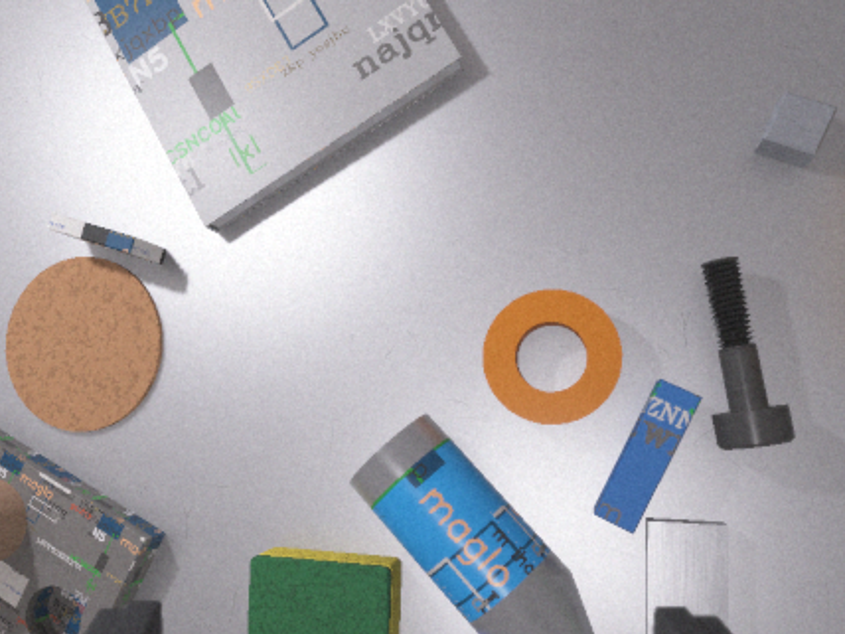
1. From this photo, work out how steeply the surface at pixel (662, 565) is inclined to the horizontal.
0°
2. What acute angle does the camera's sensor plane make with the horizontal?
12°
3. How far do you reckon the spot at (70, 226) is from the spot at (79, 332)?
6.3cm
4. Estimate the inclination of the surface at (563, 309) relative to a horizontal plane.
0°
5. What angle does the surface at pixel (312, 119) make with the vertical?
90°
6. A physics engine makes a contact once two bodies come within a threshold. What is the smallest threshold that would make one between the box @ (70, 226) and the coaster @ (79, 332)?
0.6cm
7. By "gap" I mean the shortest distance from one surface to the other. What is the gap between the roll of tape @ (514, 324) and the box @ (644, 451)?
1.6cm
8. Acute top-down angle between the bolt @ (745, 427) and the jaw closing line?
81°
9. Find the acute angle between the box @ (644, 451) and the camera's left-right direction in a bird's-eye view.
64°
